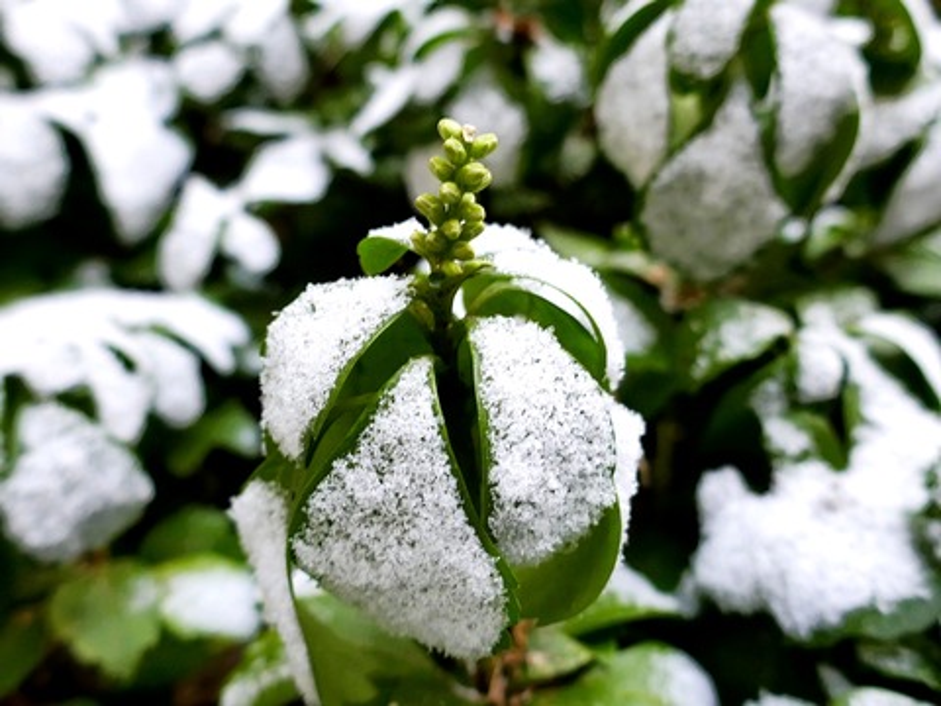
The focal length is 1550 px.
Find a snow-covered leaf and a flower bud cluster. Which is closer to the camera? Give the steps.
Snow-covered leaf: pixel (714, 197), depth ≈ 33.7 cm
Flower bud cluster: pixel (455, 199), depth ≈ 22.9 cm
Depths: 22.9 < 33.7
Answer: flower bud cluster
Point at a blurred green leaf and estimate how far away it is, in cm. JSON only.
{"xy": [108, 616], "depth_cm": 33.5}
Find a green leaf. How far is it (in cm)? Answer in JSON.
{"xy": [544, 316], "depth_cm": 24.2}
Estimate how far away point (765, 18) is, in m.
0.327
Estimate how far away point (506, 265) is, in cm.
24.2
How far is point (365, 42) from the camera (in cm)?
43.1
